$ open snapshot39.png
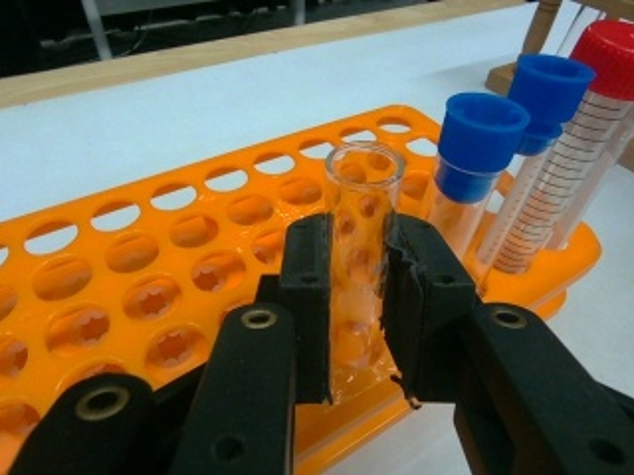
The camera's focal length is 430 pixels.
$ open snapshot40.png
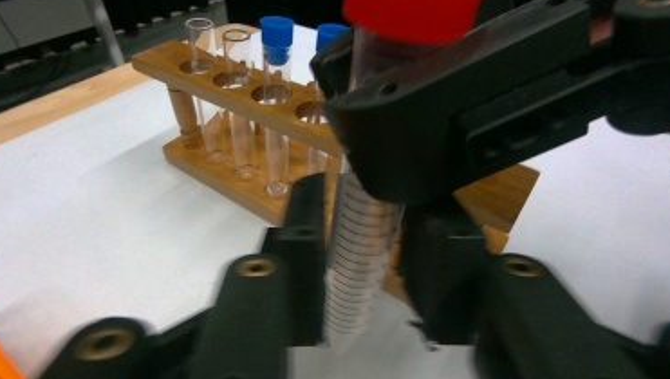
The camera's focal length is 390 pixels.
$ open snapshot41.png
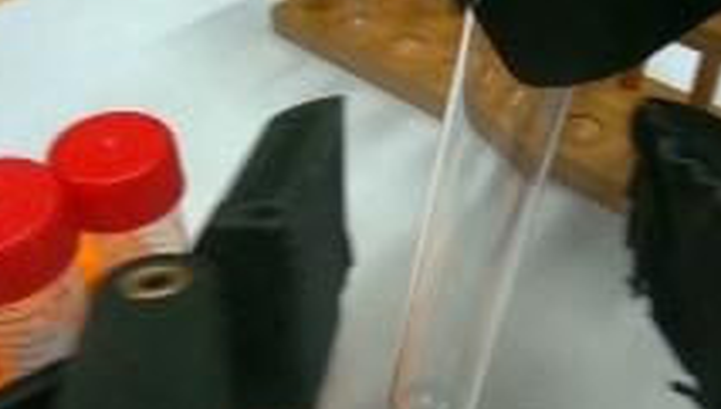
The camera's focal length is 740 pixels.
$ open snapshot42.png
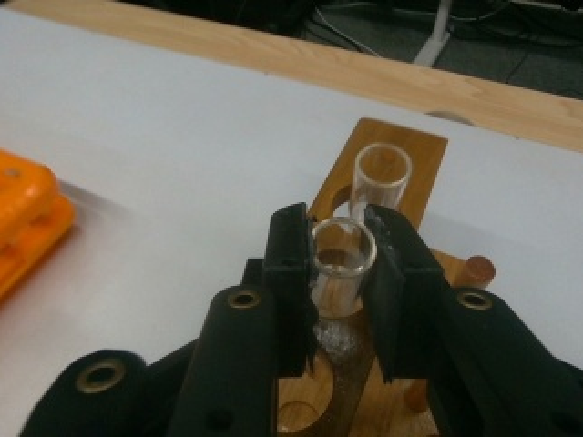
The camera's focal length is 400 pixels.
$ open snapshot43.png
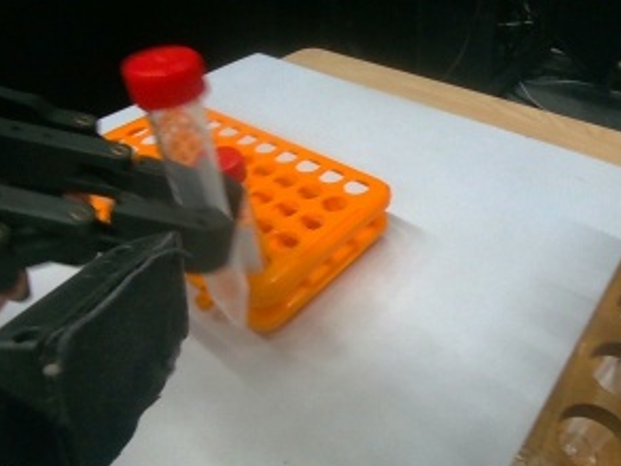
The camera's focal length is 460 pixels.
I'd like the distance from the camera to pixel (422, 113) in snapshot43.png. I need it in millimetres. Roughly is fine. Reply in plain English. Roughly 467 mm.
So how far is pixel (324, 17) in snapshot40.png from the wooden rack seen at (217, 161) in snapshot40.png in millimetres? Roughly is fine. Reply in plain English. Roughly 1030 mm.
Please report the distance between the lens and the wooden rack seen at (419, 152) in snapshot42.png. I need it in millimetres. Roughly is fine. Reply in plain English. Estimated at 144 mm.
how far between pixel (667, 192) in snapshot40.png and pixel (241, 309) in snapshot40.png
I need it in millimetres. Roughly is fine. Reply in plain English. Looks like 340 mm.
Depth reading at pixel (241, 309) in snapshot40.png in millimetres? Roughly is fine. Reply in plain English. Around 61 mm.
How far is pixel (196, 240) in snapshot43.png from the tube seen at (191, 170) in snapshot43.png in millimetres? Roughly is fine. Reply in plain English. approx 23 mm
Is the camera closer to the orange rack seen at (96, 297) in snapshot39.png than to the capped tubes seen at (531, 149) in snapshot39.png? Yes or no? no
